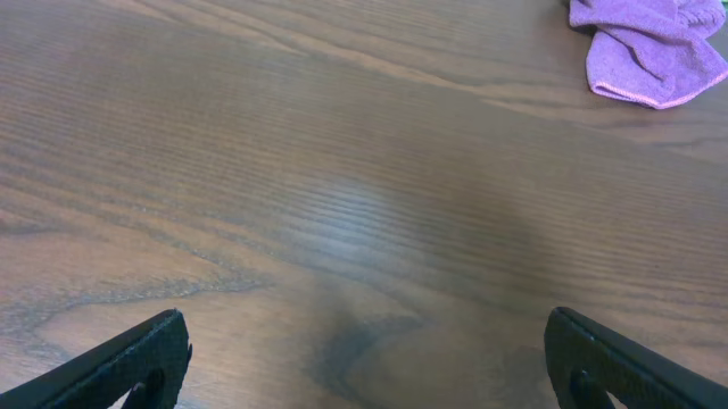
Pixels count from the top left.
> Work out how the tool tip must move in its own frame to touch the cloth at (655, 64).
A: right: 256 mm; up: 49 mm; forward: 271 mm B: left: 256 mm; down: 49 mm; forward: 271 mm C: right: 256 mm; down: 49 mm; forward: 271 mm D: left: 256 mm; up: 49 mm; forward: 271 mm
A
